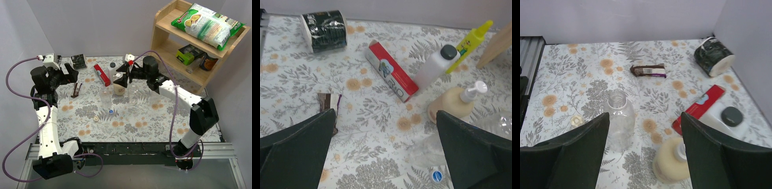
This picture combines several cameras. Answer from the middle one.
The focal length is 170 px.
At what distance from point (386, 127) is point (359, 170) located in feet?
0.410

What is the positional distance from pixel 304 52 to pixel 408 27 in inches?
14.65

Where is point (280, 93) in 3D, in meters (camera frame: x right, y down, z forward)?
(-0.275, -0.003, 0.446)

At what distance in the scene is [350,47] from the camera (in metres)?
0.547

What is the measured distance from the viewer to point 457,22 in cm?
69.5

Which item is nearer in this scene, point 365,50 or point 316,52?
point 316,52

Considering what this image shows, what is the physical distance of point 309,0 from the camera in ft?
1.754

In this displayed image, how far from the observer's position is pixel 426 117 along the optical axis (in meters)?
0.506

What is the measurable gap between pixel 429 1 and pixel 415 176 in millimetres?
553

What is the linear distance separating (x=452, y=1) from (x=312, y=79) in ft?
1.759

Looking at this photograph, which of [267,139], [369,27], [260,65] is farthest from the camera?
[369,27]

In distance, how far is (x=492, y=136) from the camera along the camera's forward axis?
0.089 meters

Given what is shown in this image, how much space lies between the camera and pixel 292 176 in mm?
86

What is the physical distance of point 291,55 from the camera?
0.493 metres

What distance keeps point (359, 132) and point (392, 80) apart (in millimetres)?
168

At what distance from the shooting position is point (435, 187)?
435mm

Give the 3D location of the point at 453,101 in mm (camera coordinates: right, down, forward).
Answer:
(158, 17, 403)

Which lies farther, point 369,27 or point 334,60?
point 369,27

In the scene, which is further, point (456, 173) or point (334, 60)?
point (334, 60)

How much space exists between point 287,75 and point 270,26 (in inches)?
7.14

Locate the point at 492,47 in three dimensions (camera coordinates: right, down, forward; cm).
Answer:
(37.5, -16.6, 60.0)

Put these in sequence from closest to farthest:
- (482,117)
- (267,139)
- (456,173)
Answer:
(267,139) < (456,173) < (482,117)

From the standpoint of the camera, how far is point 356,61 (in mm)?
530
